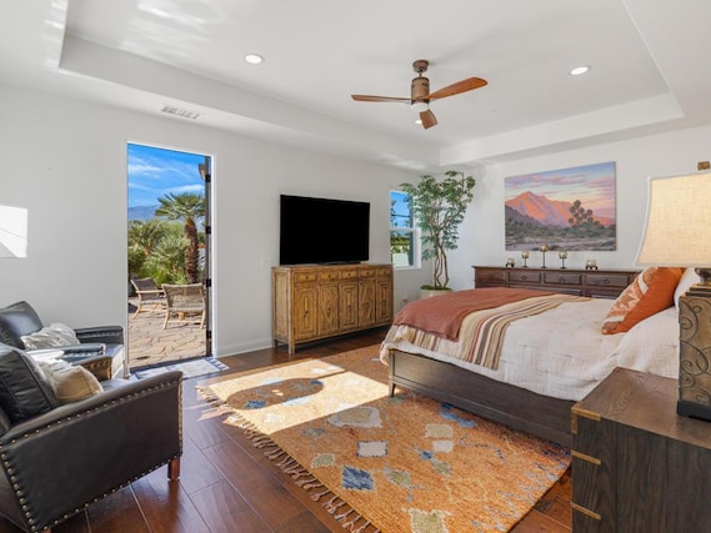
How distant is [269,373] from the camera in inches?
147

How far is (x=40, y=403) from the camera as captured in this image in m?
1.52

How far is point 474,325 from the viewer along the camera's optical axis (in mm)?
2619

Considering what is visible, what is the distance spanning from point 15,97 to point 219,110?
5.28ft

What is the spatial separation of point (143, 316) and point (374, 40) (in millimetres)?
6115

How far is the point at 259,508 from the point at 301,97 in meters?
3.71

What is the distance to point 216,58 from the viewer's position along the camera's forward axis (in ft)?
10.5

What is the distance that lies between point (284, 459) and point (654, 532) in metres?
1.74

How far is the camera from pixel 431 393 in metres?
2.82

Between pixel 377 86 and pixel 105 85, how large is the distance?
240cm

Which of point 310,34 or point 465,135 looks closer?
point 310,34

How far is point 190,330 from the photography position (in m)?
5.86

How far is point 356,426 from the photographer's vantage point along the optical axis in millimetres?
2621

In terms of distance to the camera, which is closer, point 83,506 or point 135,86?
point 83,506

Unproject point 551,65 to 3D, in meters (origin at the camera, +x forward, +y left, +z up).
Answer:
(3.41, -1.74, 1.79)

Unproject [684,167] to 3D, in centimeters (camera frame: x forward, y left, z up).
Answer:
(448, -381, 114)

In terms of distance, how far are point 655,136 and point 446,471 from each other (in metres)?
4.85

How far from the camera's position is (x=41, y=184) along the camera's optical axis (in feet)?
10.6

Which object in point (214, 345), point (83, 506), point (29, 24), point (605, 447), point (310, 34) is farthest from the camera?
point (214, 345)

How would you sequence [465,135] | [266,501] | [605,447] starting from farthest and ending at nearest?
[465,135] > [266,501] > [605,447]

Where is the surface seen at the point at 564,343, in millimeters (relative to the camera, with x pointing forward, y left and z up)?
(2197, -1193, -444)

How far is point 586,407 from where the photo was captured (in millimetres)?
1265

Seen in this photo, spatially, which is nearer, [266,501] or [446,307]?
[266,501]
